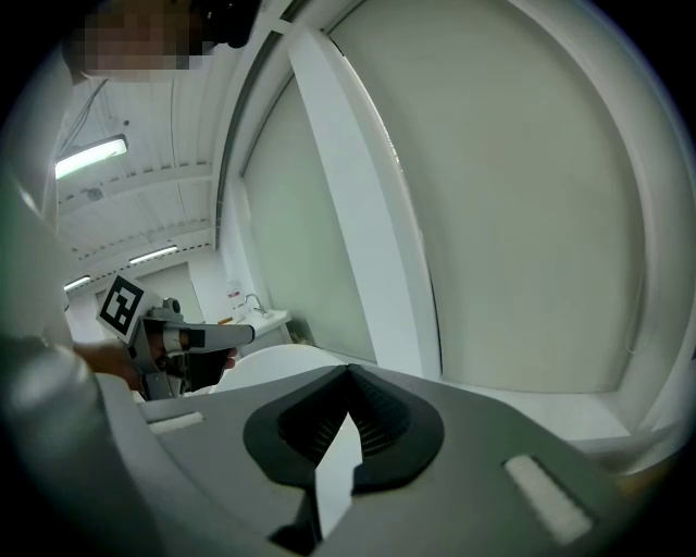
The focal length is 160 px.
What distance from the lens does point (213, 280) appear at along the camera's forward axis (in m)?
3.801

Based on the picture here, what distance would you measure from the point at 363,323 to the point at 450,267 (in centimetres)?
54.1

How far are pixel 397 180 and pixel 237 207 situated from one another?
6.233 ft

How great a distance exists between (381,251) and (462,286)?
0.325 meters

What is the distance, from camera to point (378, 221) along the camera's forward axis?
19.30 inches

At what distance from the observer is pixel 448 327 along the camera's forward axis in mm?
595

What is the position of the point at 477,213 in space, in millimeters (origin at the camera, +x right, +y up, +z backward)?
(407, 214, -423)

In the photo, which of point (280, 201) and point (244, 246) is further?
point (244, 246)

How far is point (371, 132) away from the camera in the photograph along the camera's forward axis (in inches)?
17.90

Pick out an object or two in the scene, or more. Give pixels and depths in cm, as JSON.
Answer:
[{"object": "bathtub", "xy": [277, 358], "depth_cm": 96.8}]

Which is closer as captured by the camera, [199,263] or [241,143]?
[241,143]

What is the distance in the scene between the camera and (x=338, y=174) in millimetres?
535

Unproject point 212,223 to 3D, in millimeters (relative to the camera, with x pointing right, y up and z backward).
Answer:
(-2705, 1131, -2570)

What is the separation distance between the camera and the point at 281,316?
4.034 feet

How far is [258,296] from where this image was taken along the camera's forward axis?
1.680m

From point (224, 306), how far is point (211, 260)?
53.04 inches

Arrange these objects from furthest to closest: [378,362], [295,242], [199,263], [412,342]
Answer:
1. [199,263]
2. [295,242]
3. [378,362]
4. [412,342]

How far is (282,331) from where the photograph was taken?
4.033ft
